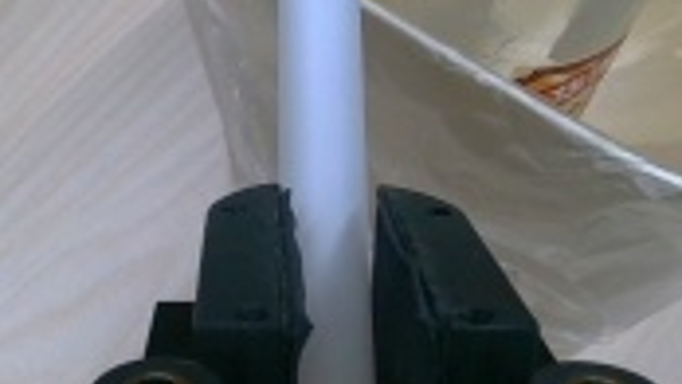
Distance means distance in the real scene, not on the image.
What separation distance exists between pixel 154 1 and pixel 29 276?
0.125m

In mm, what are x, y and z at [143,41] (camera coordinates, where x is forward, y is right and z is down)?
(332, -79, -60)

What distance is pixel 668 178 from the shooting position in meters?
0.148

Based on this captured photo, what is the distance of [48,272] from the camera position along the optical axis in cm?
28.4

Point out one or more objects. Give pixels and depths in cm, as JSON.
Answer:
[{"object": "white straw", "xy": [319, 1], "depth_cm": 13.0}]

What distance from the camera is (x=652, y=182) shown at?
0.486 ft

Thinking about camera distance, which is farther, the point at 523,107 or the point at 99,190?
the point at 99,190

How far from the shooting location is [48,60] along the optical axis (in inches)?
12.82

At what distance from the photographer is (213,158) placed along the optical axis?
31.0 cm

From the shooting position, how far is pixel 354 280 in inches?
4.35

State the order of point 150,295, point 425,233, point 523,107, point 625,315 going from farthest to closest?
point 150,295 > point 625,315 > point 523,107 > point 425,233

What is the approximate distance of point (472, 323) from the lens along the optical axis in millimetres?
79

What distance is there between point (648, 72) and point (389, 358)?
0.825 ft

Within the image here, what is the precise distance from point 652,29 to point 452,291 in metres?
0.259

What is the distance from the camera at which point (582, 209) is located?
15.8 cm

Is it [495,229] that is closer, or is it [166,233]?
[495,229]

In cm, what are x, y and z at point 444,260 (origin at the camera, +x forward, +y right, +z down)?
(9.0, 1.1, 0.7)

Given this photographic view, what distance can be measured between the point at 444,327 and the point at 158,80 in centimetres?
26.5
